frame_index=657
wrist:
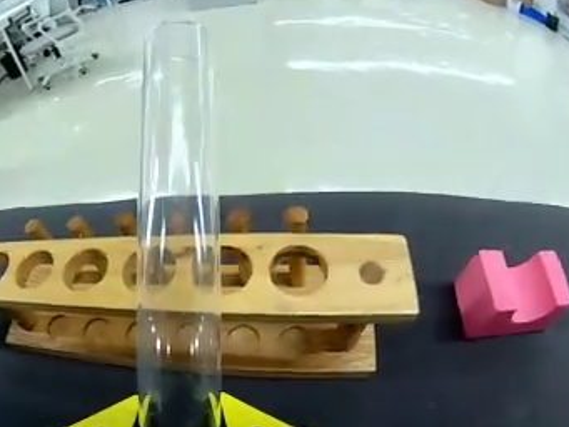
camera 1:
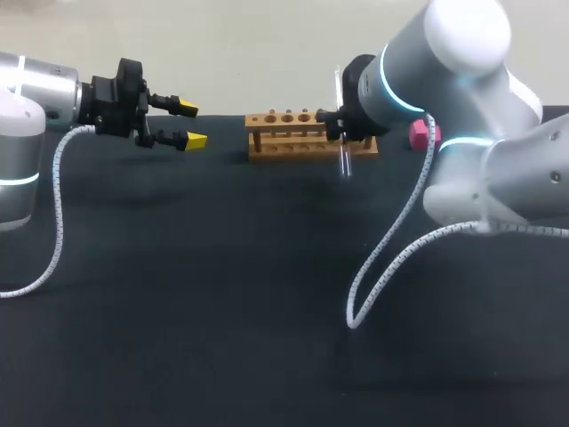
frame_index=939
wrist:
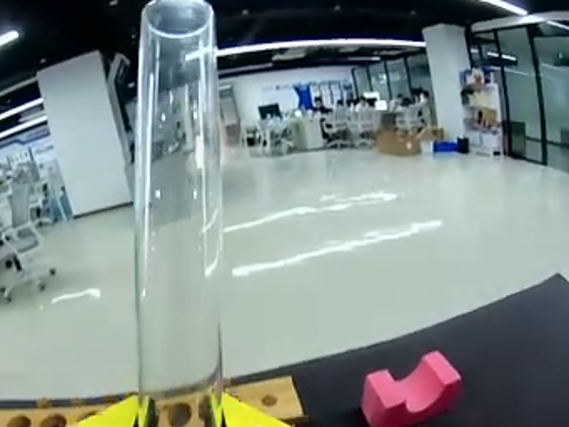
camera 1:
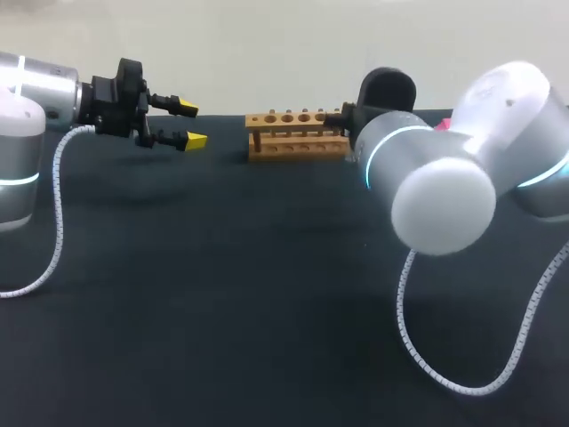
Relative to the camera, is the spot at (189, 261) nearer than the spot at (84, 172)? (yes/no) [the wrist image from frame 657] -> Yes
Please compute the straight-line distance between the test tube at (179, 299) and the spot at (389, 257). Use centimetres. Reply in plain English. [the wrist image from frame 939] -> The segment joining the test tube at (179, 299) and the spot at (389, 257) has a length of 252.9 cm.
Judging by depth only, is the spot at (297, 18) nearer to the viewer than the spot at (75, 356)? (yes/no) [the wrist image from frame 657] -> No
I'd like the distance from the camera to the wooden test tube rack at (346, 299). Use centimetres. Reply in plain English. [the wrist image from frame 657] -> The distance from the camera to the wooden test tube rack at (346, 299) comes out to 12.4 cm.
